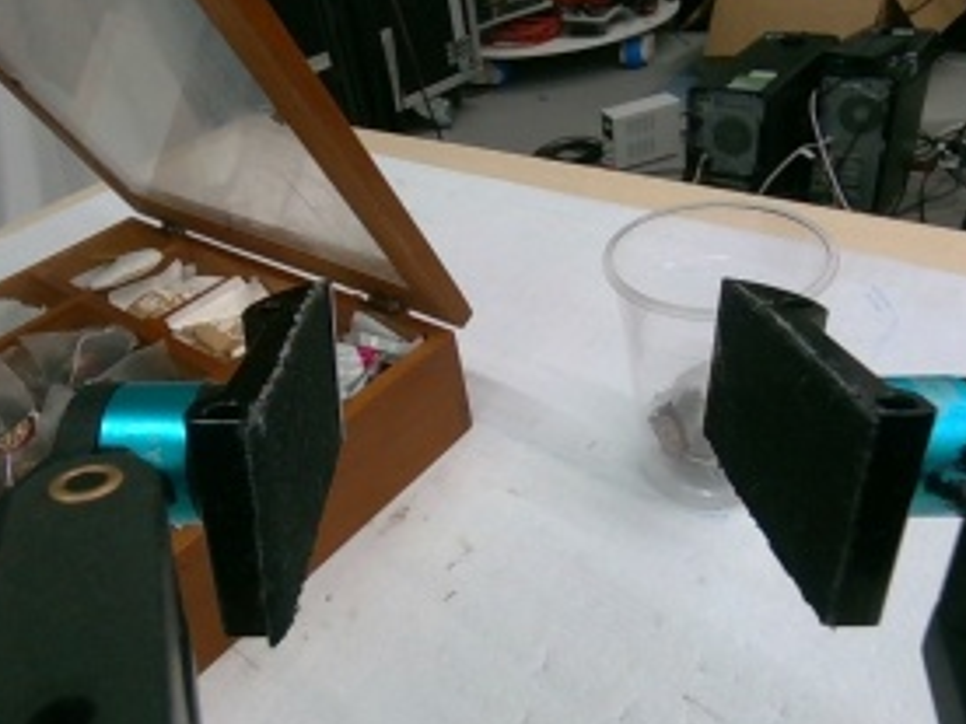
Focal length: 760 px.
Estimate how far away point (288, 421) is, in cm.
8.8
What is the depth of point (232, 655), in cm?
26.1
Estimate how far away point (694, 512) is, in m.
0.278
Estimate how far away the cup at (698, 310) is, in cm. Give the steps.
Physical size ≈ 9.0 cm
Opposite edges: (642, 443), (744, 205)
Size in the image = √((744 − 642)² + (443 − 205)²) = 259 px
Distance from the camera = focal length × physical size / size in the image = 760 × 9.0 / 259 = 26.4 cm
